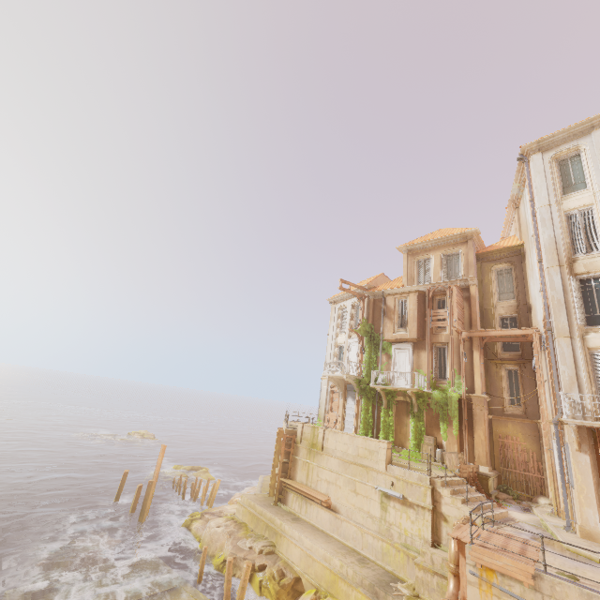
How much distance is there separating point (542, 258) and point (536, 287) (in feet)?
9.18

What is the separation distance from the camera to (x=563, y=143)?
17.6 m

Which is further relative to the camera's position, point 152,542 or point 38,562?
point 152,542

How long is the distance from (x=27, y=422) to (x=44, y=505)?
4780cm

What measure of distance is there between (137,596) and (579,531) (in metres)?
20.5

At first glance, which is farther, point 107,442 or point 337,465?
point 107,442

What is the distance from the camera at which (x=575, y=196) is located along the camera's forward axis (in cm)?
1661

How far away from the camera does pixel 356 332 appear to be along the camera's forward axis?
1034 inches

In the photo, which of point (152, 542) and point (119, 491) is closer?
point (152, 542)

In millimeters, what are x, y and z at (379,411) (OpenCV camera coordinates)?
(6263, 8783, 23719)

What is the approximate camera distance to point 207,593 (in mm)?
17125

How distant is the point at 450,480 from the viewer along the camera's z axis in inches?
596

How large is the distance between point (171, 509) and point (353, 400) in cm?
1994

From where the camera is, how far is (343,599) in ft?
46.1

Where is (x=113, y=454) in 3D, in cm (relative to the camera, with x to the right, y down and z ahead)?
(-2766, 2292, 4459)

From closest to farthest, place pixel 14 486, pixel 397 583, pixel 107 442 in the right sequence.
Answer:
pixel 397 583 → pixel 14 486 → pixel 107 442

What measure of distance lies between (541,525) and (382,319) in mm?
15510

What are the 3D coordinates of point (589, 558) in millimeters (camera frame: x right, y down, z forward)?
(10221, 9127, 10602)

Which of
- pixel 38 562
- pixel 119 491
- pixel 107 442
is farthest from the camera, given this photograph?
pixel 107 442

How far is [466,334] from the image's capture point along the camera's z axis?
20672 millimetres

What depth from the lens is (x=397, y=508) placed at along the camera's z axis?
610 inches

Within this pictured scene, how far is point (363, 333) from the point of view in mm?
26125

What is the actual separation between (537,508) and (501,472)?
2.70 metres
